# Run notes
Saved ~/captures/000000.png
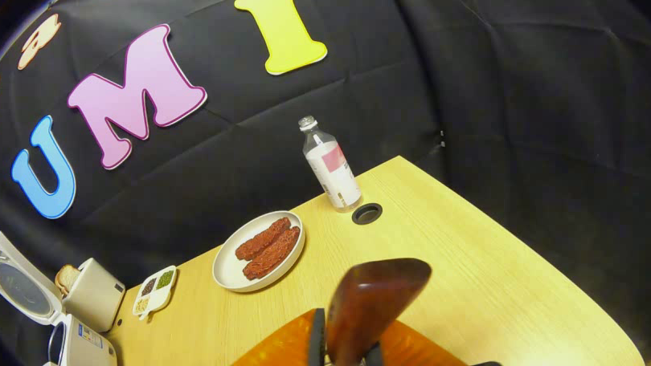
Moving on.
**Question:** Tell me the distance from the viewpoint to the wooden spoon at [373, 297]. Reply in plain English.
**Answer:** The estimated depth of the wooden spoon at [373, 297] from the camera is 7.4 cm.

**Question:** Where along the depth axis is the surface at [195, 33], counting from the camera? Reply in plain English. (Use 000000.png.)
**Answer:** Measured from the camera, the surface at [195, 33] is 47.0 cm away.

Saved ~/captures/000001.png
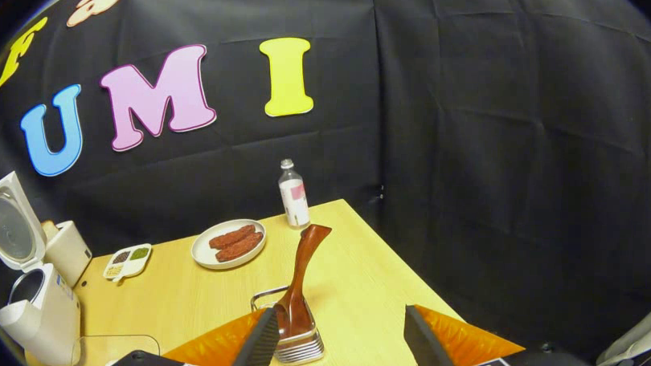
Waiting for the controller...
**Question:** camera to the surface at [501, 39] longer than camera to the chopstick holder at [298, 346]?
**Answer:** yes

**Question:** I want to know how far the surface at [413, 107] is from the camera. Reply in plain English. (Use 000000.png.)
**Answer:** Seen from the camera, the surface at [413, 107] lies at a depth of 72.8 cm.

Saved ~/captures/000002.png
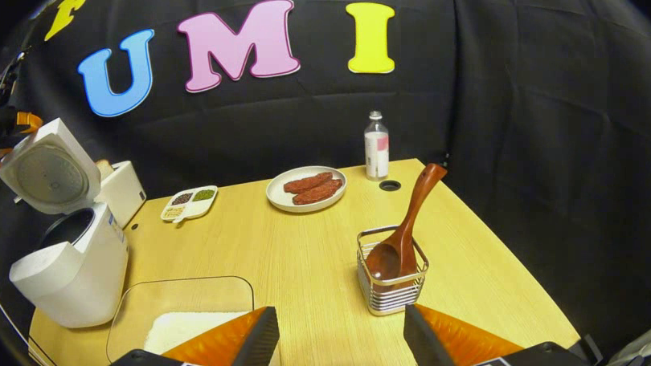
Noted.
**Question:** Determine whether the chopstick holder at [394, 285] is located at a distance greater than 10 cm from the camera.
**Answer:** yes

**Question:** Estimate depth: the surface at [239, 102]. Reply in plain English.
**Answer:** The z-distance from the camera to the surface at [239, 102] is 71.3 cm.

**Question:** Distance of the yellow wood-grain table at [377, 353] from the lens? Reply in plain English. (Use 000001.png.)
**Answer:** Looking through the camera, the yellow wood-grain table at [377, 353] is about 27.6 cm away.

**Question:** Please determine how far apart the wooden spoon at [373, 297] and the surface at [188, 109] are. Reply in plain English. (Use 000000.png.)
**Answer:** Straight-line distance, the wooden spoon at [373, 297] to the surface at [188, 109]: 62.4 cm.

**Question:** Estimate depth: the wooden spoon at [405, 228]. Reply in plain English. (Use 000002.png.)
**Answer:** In camera coordinates, the wooden spoon at [405, 228] has a depth of 30.6 cm.

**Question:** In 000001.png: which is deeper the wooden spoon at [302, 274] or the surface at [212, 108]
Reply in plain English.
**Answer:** Of the wooden spoon at [302, 274] and the surface at [212, 108], the more distant from the viewpoint is the surface at [212, 108].

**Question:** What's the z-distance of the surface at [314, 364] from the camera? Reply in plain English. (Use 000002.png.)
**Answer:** The z-distance from the camera to the surface at [314, 364] is 23.9 cm.

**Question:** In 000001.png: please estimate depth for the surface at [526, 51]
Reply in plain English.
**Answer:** The surface at [526, 51] has a depth from the camera of 43.2 cm.

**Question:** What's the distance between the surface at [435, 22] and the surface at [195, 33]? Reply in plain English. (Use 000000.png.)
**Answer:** As the crow flies, the surface at [435, 22] to the surface at [195, 33] is 63.0 cm.

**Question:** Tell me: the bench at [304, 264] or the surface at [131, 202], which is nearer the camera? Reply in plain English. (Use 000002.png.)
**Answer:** Out of the bench at [304, 264] and the surface at [131, 202], closest to the camera is the bench at [304, 264].

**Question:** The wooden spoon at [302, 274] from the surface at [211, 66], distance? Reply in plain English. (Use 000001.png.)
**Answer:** The distance of the wooden spoon at [302, 274] from the surface at [211, 66] is about 72.5 cm.

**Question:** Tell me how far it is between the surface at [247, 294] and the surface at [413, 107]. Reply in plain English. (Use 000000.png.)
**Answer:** In the real scene, the surface at [247, 294] and the surface at [413, 107] are separated by 71.1 cm, point to point.

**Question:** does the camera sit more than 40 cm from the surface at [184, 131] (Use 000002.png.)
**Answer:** yes

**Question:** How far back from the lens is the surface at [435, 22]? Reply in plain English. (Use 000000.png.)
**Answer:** The range from the camera to the surface at [435, 22] is 53.6 cm.

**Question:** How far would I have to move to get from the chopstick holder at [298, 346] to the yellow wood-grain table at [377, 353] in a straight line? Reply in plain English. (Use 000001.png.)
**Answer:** Straight-line distance, the chopstick holder at [298, 346] to the yellow wood-grain table at [377, 353]: 11.6 cm.

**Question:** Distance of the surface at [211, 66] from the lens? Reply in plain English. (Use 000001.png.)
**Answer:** In camera coordinates, the surface at [211, 66] has a depth of 65.7 cm.

